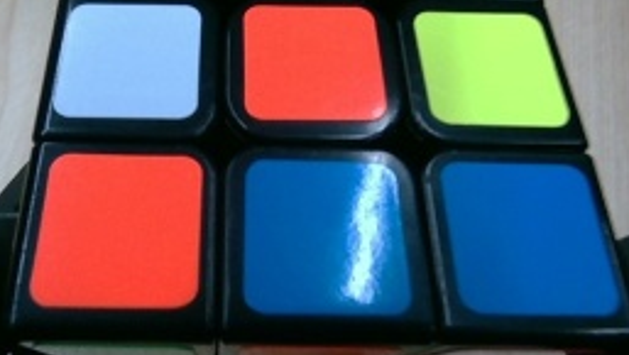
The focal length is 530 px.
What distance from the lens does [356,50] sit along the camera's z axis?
0.076 metres

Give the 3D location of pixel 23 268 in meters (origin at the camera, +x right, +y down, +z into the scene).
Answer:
(-0.033, 0.010, 0.057)

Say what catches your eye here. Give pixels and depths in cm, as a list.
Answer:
- scrambled colour cube [316, 106]: 7.1 cm

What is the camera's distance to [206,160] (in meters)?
0.066

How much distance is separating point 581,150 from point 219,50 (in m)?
0.050

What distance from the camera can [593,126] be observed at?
0.520ft

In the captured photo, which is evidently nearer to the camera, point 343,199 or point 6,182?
point 343,199

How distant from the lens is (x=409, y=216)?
66 millimetres

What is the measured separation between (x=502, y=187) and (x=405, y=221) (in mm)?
14

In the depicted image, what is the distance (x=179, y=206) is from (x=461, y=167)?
3.6 cm

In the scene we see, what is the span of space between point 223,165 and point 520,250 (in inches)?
1.45

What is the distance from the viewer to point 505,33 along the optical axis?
0.081 meters

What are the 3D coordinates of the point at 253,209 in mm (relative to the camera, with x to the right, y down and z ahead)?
(-7, 4, 63)

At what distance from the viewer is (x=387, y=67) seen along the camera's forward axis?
7.5 centimetres

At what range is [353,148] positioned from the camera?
70mm

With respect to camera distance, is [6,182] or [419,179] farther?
[6,182]

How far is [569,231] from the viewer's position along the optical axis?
0.068 meters
